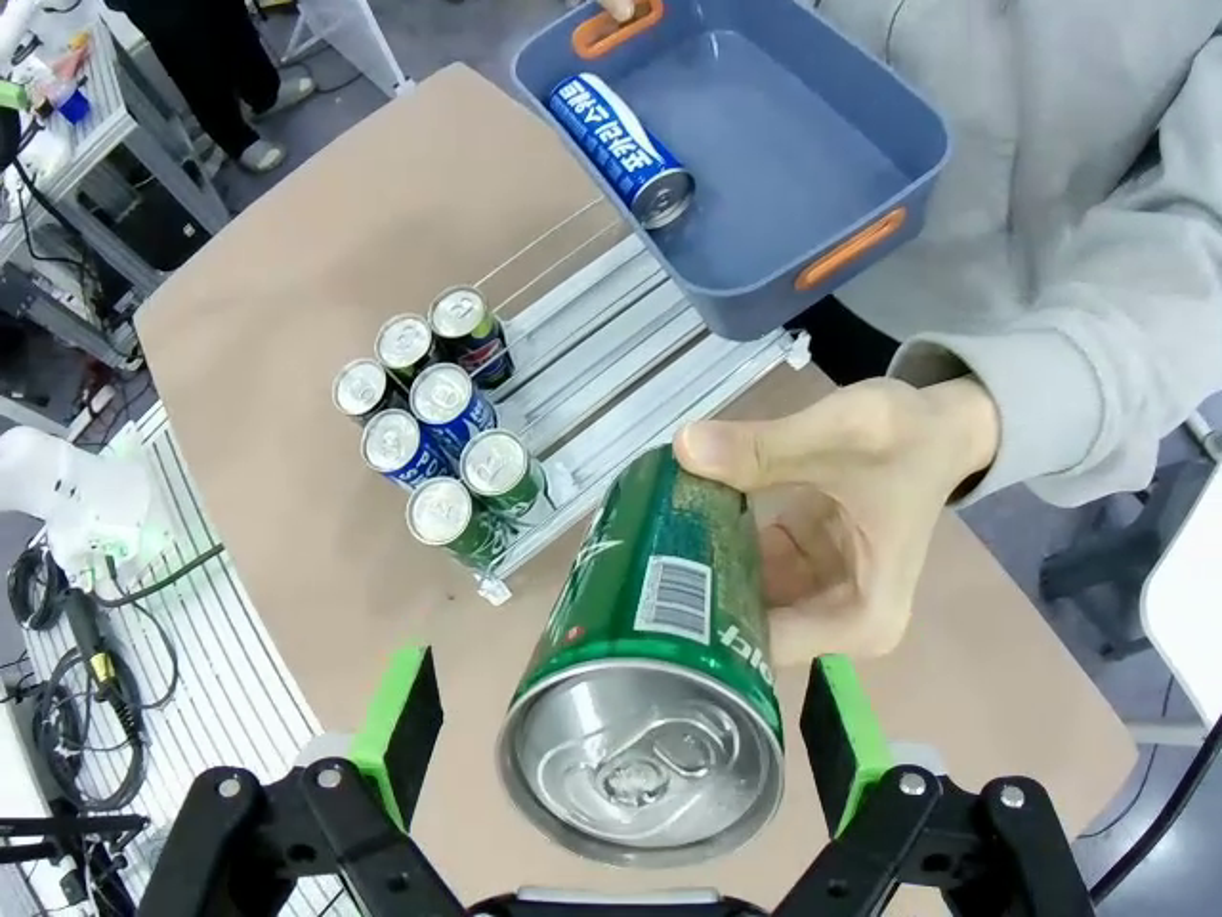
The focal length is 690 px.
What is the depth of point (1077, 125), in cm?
34.3
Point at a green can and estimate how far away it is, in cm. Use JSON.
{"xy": [447, 520], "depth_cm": 49.4}
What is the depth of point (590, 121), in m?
0.440
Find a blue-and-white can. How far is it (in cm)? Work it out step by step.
Position in the image: (451, 409)
Edges: (427, 428), (475, 388)
Size in the image = √((475 - 427)² + (428 - 388)²) = 62 px
Actual size ≈ 4.9 cm
Distance from the camera = focal length · actual size / size in the image = 690 · 4.9 / 62 = 54.5 cm
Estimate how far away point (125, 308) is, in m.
1.651
